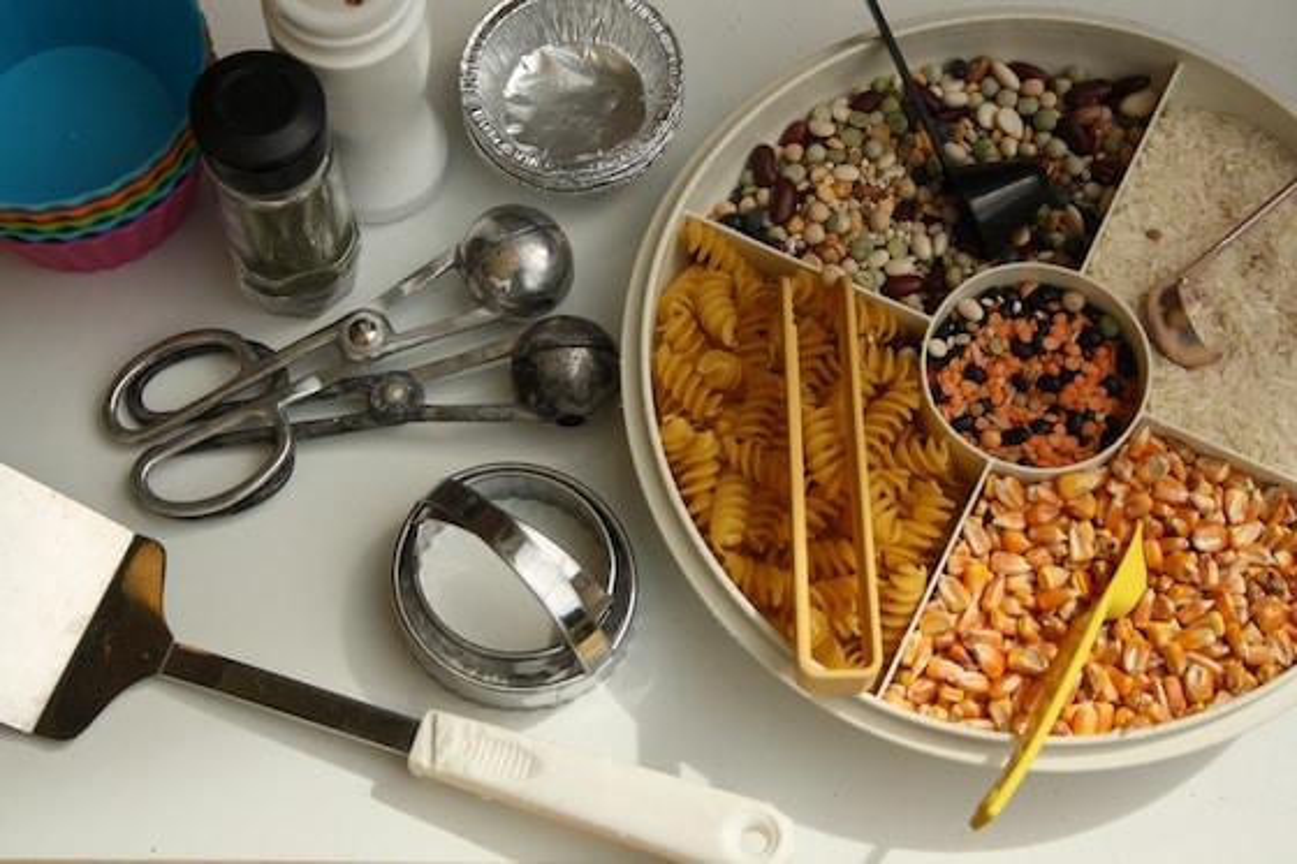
Before I do anything, I need to know how wide the glass spice jar @ (276, 181) is.
A. 44 millimetres
B. 83 millimetres
A
Give an estimate of the overall length of the glass spice jar @ (276, 181).
A. 42 millimetres
B. 63 millimetres
C. 95 millimetres
C
